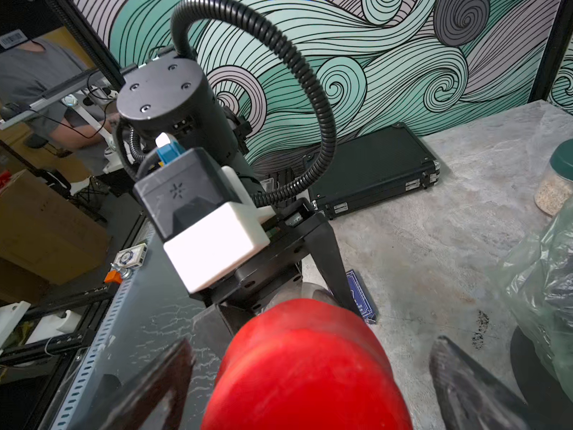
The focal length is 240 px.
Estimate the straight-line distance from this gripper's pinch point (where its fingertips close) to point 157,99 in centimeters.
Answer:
16.0

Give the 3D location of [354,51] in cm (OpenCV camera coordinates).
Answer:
(16.2, -35.7, 55.0)

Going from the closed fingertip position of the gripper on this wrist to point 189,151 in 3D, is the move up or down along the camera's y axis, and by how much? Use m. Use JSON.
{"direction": "up", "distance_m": 0.073}

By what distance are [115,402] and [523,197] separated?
2.146 ft

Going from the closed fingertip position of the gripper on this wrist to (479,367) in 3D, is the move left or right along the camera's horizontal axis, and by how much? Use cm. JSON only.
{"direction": "right", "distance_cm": 5.2}

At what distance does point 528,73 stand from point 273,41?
812 mm

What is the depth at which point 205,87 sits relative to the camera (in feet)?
0.528

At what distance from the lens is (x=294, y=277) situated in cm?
19.9

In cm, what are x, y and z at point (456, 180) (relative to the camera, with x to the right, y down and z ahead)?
(39.8, -7.5, 53.2)

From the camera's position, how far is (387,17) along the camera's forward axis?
50.4cm

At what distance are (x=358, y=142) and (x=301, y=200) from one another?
0.540 meters

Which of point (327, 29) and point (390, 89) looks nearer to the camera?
point (327, 29)

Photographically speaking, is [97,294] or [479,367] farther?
[97,294]

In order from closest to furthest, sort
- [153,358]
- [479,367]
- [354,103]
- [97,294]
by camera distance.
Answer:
[479,367] < [153,358] < [354,103] < [97,294]

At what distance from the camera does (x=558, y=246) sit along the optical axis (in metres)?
0.166

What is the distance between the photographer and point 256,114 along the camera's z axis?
67.2cm

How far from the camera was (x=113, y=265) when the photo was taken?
2.312ft

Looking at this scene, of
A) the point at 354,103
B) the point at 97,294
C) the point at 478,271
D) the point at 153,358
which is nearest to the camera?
the point at 478,271

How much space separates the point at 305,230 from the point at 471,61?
2.263ft

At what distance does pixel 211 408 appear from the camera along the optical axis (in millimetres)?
68

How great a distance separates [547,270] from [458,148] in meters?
0.535

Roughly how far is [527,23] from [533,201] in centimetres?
39.1

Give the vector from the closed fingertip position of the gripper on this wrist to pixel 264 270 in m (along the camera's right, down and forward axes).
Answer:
(-0.023, -0.015, 0.070)

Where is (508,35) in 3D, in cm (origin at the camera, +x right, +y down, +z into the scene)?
(51.5, -39.0, 51.4)

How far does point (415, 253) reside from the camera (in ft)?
1.508

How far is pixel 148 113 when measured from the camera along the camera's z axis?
0.500 feet

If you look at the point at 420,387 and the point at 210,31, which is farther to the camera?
the point at 210,31
